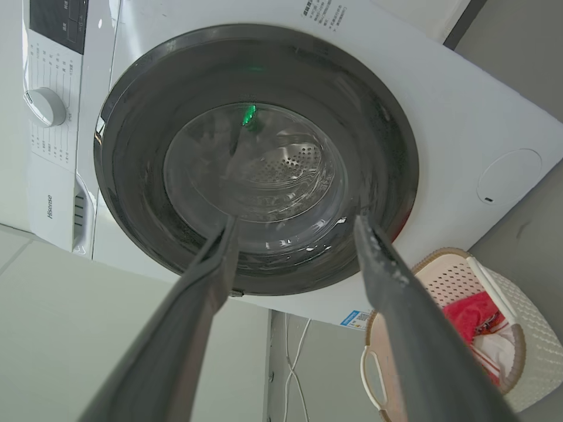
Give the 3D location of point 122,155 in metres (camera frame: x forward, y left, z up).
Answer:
(0.416, 0.228, 0.080)

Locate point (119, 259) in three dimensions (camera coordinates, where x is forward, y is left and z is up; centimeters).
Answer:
(59.6, 33.1, -10.0)

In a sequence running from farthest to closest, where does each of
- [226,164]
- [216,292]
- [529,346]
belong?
[226,164] > [529,346] > [216,292]

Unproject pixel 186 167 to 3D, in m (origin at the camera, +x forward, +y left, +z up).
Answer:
(0.484, 0.158, 0.073)

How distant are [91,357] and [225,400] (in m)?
0.560

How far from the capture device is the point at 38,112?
0.421 metres

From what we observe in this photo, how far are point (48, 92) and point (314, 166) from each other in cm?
41.1

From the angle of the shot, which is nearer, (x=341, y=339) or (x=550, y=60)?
(x=550, y=60)

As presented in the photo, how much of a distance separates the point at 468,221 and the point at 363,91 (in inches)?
14.77

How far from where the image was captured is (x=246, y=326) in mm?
1491

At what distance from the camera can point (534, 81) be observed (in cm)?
60.3

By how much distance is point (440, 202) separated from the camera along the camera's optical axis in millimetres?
523

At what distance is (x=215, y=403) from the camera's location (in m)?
1.170

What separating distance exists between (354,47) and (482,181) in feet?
1.114

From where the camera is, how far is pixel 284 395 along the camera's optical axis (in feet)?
4.186

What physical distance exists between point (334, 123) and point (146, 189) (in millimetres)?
312

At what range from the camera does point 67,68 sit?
1.303ft

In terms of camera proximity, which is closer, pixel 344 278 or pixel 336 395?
pixel 344 278

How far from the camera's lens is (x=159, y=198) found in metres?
0.491

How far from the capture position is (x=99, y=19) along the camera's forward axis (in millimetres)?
360

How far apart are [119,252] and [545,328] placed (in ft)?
2.443

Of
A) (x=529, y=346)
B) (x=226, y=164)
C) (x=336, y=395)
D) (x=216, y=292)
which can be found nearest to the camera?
(x=216, y=292)
